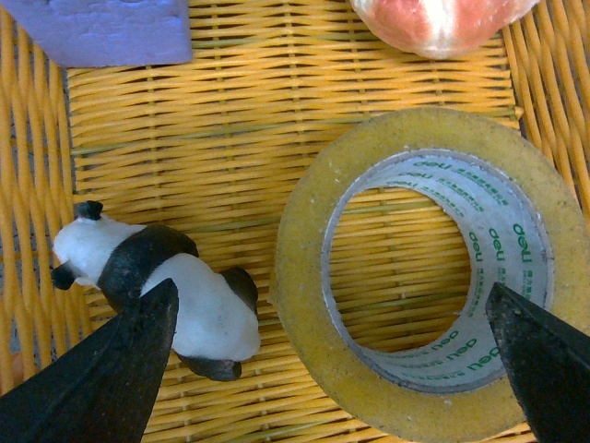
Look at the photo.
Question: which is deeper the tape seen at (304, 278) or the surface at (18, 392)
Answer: The farther one is the tape seen at (304, 278).

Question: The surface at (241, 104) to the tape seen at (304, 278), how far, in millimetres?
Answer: 96 millimetres

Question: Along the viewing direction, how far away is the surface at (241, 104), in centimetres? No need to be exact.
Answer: Close to 17 centimetres.

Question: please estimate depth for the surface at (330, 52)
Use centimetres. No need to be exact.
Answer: Roughly 18 centimetres.

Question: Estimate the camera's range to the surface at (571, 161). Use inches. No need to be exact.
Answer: About 7 inches.

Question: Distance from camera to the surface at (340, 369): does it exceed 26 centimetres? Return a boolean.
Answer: false

